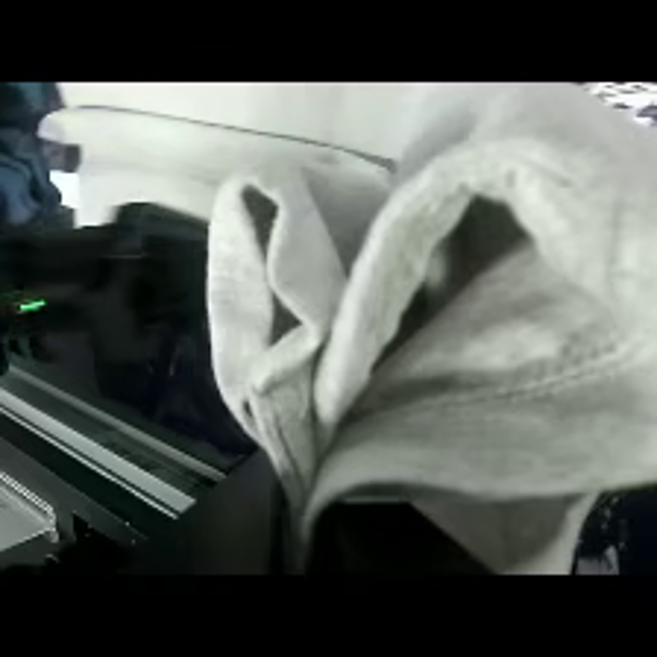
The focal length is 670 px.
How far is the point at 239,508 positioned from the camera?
0.12m

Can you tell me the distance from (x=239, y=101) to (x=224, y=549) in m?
0.42

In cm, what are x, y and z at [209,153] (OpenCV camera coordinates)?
(-5.5, -15.2, 48.5)

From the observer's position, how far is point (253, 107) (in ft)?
1.51

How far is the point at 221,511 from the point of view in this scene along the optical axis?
0.392 feet

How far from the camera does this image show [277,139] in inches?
17.71

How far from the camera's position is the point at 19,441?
80.6cm

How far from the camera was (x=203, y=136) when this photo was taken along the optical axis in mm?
487

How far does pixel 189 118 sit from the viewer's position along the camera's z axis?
1.626 ft

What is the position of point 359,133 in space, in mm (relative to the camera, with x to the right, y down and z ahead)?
(45, -142, 413)

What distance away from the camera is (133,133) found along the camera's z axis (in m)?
0.52

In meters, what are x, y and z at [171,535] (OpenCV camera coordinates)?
(-0.018, 0.028, 0.109)

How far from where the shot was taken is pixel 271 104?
0.45 metres
